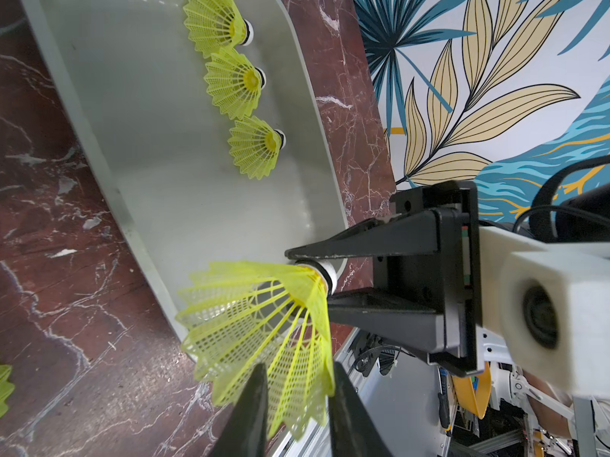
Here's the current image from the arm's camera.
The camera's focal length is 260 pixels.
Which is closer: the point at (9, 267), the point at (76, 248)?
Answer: the point at (9, 267)
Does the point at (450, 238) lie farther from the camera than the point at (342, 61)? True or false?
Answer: false
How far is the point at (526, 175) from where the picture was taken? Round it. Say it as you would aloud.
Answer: fifty-six centimetres
